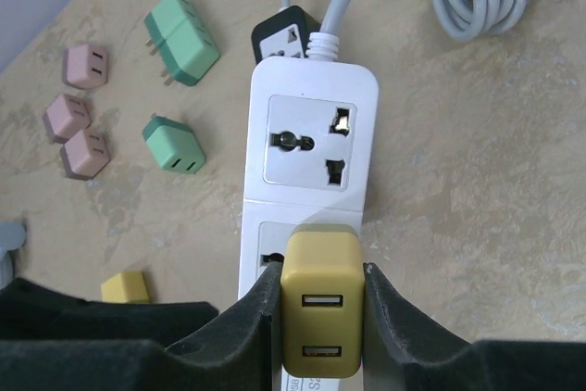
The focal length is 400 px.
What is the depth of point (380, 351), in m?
0.08
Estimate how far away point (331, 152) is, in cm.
15.5
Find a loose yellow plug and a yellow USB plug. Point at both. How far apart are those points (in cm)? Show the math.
Loose yellow plug: at (125, 287), depth ≈ 39.1 cm
Yellow USB plug: at (322, 301), depth ≈ 12.0 cm
Offset in the image plane ≈ 20.0 cm
Depth offset = 39.1 − 12.0 = 27.1 cm
Straight-line distance = √(offset in the image plane² + depth offset²) = √(20.0² + 27.1²) = 33.7 cm
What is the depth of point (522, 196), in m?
0.26
